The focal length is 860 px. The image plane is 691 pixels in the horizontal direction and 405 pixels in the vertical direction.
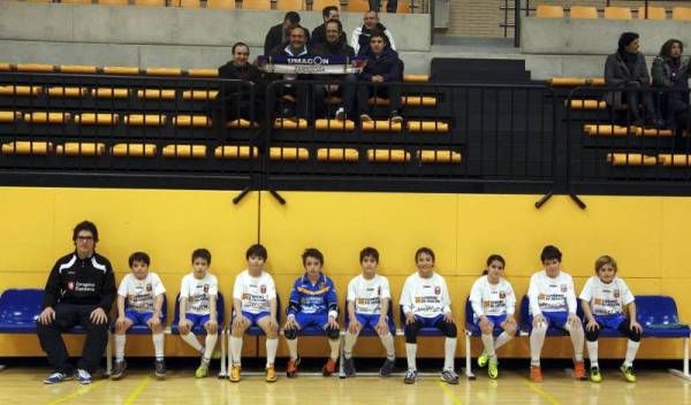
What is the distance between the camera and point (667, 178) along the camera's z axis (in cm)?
948

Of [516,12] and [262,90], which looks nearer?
[262,90]

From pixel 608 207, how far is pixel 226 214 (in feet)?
13.3

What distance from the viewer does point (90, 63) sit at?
44.7ft

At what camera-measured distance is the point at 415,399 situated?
769 cm

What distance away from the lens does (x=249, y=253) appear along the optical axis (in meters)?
8.67

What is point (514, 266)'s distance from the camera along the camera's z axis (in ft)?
30.1

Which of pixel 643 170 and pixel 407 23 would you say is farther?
pixel 407 23

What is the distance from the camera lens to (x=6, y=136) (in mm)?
9844

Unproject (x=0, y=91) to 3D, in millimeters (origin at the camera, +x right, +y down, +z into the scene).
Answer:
(-4102, -1322, 10281)

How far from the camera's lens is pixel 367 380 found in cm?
852

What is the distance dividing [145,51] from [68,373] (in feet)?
22.0

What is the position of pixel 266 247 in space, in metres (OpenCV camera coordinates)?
(-0.82, 0.48, 9.04)

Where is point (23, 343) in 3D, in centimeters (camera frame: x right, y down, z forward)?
(-332, 145, 891)

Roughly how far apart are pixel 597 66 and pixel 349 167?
6456mm

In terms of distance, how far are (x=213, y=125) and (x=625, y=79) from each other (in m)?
5.12

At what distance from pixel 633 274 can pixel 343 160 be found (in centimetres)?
334

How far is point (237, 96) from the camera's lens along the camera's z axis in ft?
30.6

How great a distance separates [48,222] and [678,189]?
665 cm

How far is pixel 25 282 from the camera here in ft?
29.5

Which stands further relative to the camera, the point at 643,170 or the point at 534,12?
the point at 534,12
